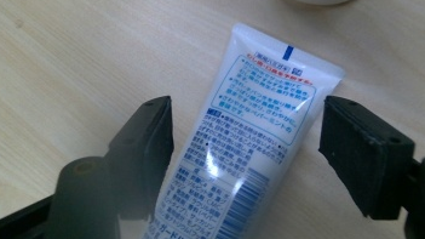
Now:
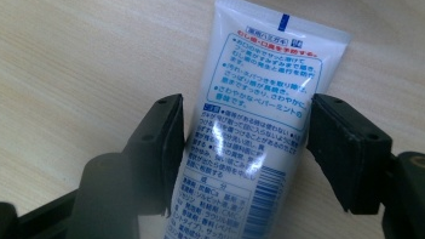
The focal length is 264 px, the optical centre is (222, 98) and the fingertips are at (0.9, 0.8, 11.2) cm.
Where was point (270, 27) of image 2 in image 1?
[276, 55]
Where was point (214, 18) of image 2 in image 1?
[230, 41]
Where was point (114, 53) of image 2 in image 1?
[140, 59]
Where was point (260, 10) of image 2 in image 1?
[270, 40]
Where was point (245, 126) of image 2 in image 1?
[239, 131]
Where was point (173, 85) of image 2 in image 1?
[185, 93]
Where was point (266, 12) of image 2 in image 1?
[274, 43]
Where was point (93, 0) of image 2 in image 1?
[132, 13]
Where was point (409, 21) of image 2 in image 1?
[399, 68]
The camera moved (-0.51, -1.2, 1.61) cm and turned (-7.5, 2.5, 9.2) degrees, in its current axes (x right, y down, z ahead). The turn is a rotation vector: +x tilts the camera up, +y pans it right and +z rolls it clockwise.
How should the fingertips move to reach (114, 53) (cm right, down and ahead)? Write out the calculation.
Same point in image 1: (140, 59)
Lens distortion: small
Corrected for the turn = (140, 59) rotated by (7.5, -2.5, -9.2) degrees = (117, 37)
Parallax in y = 37 - 53 = -16 px
Pixels from centre = 37 - 98 = -61 px
Depth = (focal length * move down - pixels from centre * move ahead) / parallax = (264 * (-1.2) - (-61) * 1.61) / (-16) = (-316.8 - (-98.21)) / (-16) = -218.59 / (-16) = 13.7 cm
Right of the camera = (x - centre x) * depth / focal length = (114 - 222) * 13.7 / 264 = -5.6 cm
Down from the camera = (y - centre y) * depth / focal length = (53 - 98) * 13.7 / 264 = -2.3 cm
From the fingertips = (right, down, depth) - fingertips = (-5.6, -2.3, 13.7) - (0.9, 0.8, 11.2) = (-6.5, -3.1, 2.5) cm
Would the fingertips close on that exact spot? no
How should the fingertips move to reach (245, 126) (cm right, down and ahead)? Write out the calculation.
Same point in image 1: (239, 131)
Lens distortion: small
Corrected for the turn = (239, 131) rotated by (7.5, -2.5, -9.2) degrees = (230, 94)
Parallax in y = 94 - 126 = -32 px
Pixels from centre = 94 - 98 = -4 px
Depth = (focal length * move down - pixels from centre * move ahead) / parallax = (264 * (-1.2) - (-4) * 1.61) / (-32) = (-316.8 - (-6.44)) / (-32) = -310.36 / (-32) = 9.7 cm
Right of the camera = (x - centre x) * depth / focal length = (245 - 222) * 9.7 / 264 = 0.8 cm
Down from the camera = (y - centre y) * depth / focal length = (126 - 98) * 9.7 / 264 = 1.0 cm
From the fingertips = (right, down, depth) - fingertips = (0.8, 1.0, 9.7) - (0.9, 0.8, 11.2) = (-0.1, 0.2, -1.5) cm
Would the fingertips close on that exact spot? yes
